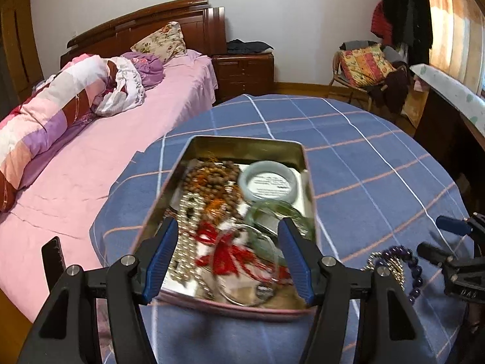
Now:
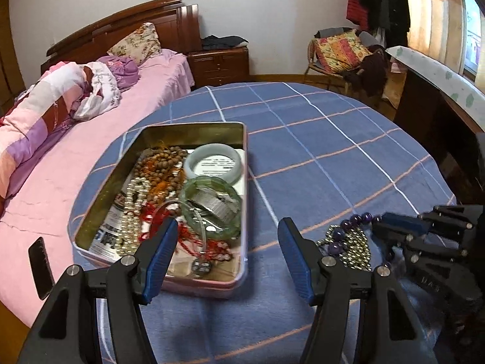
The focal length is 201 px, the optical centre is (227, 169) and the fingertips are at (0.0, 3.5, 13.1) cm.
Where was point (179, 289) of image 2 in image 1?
[242, 315]
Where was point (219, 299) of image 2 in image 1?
[284, 327]
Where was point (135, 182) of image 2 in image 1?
[187, 198]
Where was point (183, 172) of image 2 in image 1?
[239, 190]
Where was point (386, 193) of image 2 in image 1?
[419, 219]
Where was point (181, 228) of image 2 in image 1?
[243, 251]
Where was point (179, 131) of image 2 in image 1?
[230, 144]
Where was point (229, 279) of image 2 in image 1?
[293, 304]
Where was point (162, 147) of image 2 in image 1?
[211, 159]
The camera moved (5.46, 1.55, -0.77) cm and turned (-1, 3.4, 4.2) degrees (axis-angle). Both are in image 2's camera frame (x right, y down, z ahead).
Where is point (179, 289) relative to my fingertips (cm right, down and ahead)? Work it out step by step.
In image 1: (242, 315)
Lens distortion: too large to triangulate
Depth ≈ 13.2 cm
Right of the camera ≈ -3.7 cm
Down from the camera ≈ 9.3 cm
Offset = (right, down, depth) - fingertips = (-3.7, 9.3, 13.2) - (0.0, 3.5, 13.1) = (-3.7, 5.8, 0.1) cm
Between the fingers? no
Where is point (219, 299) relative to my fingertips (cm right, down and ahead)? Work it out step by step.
In image 1: (284, 327)
Lens distortion: too large to triangulate
Depth ≈ 14.1 cm
Right of the camera ≈ -0.6 cm
Down from the camera ≈ 10.8 cm
Offset = (right, down, depth) - fingertips = (-0.6, 10.8, 14.1) - (0.0, 3.5, 13.1) = (-0.6, 7.3, 1.0) cm
Between the fingers? no
